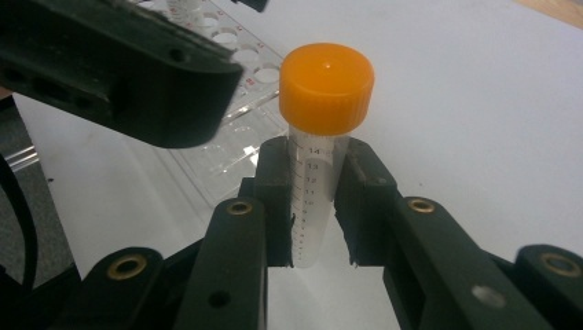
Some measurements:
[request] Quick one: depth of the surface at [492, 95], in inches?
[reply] 10.3
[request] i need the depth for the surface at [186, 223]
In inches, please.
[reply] 7.7
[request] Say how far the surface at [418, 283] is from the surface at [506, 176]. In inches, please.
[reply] 7.8
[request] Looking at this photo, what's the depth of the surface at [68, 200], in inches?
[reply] 8.0
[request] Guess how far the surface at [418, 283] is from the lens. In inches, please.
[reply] 2.5
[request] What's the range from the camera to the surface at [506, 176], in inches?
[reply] 8.4
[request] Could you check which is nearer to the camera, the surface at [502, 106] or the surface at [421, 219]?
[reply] surface at [421, 219]
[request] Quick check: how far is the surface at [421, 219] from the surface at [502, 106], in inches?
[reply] 9.8
